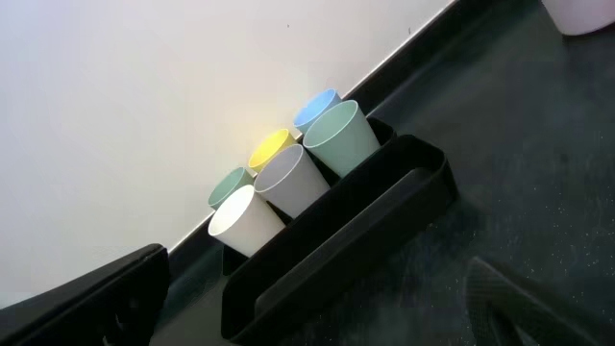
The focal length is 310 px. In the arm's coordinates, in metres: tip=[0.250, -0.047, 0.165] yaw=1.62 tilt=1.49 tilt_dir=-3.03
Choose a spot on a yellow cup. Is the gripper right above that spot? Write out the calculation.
Yellow cup: at (281, 139)
Spot straight below the gripper: below the image
Gap right in the image ≈ -0.126 m
Gap up in the image ≈ 0.370 m
Image right, in the arm's axes = (cos(yaw), sin(yaw)) = (cos(1.62), sin(1.62)) = (-0.049, 0.999)
Image up, in the arm's axes = (-sin(yaw), cos(yaw)) = (-0.999, -0.049)
Move = gap right × image right + gap up × image up = -0.126 × (-0.049, 0.999) + 0.370 × (-0.999, -0.049) = (-0.363, -0.144) m
Goal = tip + move = (0.250, -0.047) + (-0.363, -0.144) = (-0.113, -0.191) m
Distance to move = √((-0.363)² + (-0.144)²) = 0.391 m
Lined up (within 0.02 m)? 0.391 ≥ 0.02, so no
